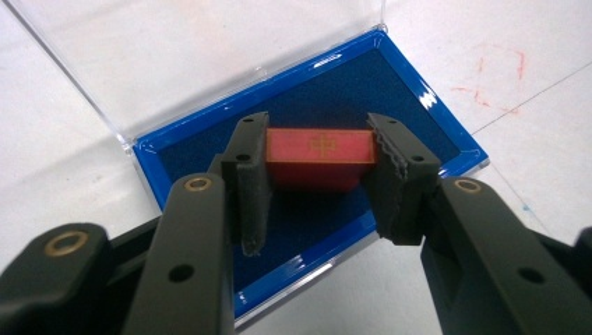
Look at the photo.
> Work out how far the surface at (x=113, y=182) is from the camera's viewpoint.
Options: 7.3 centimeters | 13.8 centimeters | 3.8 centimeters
13.8 centimeters
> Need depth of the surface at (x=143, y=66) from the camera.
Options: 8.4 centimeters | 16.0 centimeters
16.0 centimeters
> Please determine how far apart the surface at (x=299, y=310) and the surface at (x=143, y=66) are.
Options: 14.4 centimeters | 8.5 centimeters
14.4 centimeters
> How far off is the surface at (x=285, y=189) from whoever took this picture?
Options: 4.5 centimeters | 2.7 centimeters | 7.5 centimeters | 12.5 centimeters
12.5 centimeters
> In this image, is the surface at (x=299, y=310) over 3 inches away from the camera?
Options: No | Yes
Yes
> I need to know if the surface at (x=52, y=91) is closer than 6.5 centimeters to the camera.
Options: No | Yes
No
